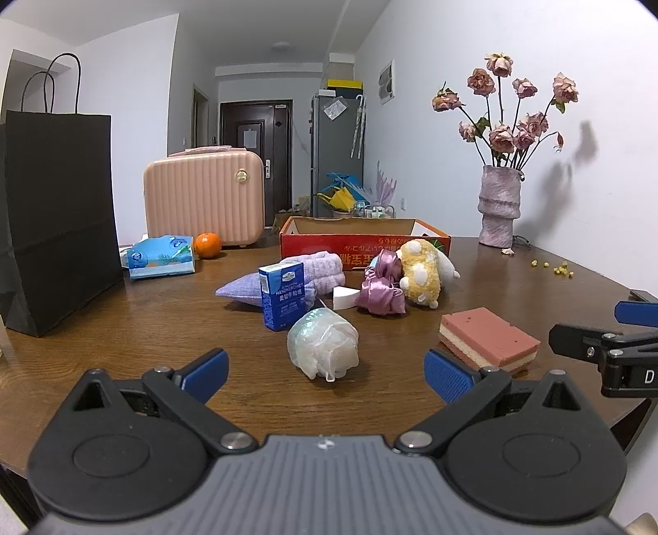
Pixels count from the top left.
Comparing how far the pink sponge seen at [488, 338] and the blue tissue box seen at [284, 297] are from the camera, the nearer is the pink sponge.
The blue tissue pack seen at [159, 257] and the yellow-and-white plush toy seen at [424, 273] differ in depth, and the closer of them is the yellow-and-white plush toy.
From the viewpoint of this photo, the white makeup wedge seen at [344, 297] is forty-one centimetres away.
